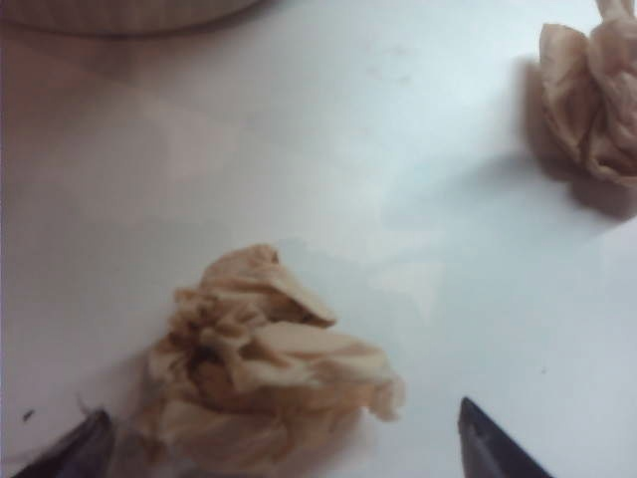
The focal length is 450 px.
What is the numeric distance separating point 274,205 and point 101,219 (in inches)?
2.02

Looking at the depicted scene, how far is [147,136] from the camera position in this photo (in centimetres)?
14.6

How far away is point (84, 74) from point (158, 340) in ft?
0.298

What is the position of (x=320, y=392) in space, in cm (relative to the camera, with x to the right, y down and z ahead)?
(-0.1, 3.3, 9.9)

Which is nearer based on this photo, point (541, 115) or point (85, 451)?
point (85, 451)

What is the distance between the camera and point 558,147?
7.27 inches

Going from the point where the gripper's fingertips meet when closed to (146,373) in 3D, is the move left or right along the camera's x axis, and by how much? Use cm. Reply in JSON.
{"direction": "left", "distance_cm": 3.9}

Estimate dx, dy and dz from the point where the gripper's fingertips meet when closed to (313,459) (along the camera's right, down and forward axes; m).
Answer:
(0.005, 0.023, 0.030)

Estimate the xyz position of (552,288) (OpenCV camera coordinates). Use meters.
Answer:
(0.080, 0.017, 0.162)

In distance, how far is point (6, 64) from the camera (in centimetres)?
14.3

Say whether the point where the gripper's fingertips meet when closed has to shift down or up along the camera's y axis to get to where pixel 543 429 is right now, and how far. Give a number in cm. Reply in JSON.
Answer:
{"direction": "down", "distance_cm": 2.2}

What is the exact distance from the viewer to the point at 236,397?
9.7 centimetres

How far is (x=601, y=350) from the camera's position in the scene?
158 millimetres

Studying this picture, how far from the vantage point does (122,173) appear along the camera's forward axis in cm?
14.0

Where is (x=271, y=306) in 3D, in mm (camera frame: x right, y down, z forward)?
(-13, 16, 107)

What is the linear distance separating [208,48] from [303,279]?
0.091 metres

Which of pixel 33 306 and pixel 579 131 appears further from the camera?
pixel 579 131

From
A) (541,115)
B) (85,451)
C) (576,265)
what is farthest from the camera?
(541,115)

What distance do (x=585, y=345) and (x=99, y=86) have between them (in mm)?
185

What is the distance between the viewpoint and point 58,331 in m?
0.121

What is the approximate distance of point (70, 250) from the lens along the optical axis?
12.9 centimetres

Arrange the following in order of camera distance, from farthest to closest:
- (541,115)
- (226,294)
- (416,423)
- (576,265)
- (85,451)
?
(541,115) > (576,265) > (416,423) > (226,294) > (85,451)

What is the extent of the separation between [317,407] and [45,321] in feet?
0.251

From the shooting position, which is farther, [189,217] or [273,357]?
[189,217]

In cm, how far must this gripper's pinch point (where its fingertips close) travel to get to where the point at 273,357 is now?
1.3

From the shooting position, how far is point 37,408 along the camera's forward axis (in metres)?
0.114
